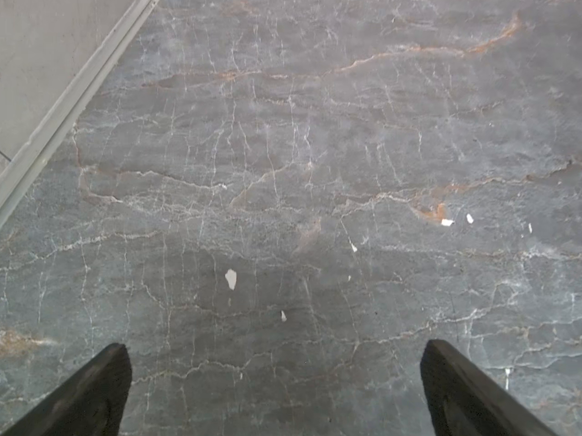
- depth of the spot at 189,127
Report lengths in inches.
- Approx. 8.6 inches.
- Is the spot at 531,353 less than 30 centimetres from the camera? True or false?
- True.
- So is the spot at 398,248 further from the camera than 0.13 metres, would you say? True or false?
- True.
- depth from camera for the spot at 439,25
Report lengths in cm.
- Approx. 27.0 centimetres.
